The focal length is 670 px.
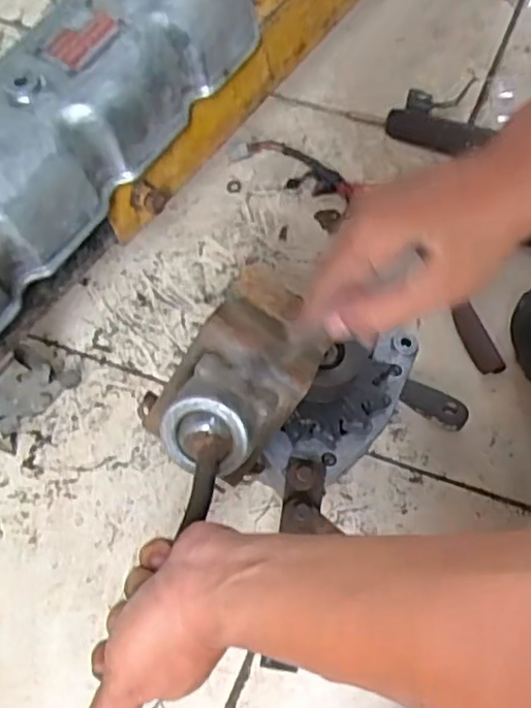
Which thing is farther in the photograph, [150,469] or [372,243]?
[150,469]

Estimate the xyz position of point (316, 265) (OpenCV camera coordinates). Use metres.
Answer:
(0.060, -0.087, 0.750)

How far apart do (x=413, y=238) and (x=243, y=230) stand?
46.8 cm

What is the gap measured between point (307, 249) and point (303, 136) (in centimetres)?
15.7

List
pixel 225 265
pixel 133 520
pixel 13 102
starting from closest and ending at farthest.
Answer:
pixel 13 102
pixel 133 520
pixel 225 265

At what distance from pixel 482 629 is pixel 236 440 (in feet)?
0.761

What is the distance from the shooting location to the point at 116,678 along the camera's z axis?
12.23 inches

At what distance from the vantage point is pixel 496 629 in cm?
20.7

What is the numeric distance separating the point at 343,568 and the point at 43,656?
0.417m

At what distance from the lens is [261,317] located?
1.619 feet

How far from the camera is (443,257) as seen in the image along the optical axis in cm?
33.3

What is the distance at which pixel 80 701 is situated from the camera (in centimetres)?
55.1

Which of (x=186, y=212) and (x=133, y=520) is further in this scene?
(x=186, y=212)

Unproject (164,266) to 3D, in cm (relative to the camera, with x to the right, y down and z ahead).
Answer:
(-10.4, -8.5, 77.1)

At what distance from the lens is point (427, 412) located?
2.074 ft

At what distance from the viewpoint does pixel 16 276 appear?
559 mm

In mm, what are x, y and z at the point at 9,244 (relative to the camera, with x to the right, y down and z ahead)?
(-185, -74, 544)

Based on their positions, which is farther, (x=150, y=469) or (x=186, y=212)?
(x=186, y=212)

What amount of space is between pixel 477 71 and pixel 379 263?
60.4 centimetres

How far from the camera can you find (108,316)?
0.743 meters

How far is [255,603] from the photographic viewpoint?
0.283 m

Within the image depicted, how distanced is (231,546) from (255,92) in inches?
20.69

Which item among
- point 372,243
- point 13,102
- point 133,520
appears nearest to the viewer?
point 372,243
